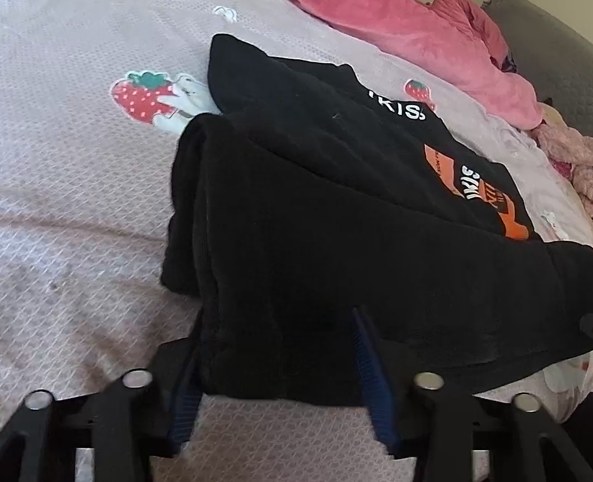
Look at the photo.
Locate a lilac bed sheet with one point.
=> [1, 183]
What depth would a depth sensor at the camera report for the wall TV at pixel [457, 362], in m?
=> not visible
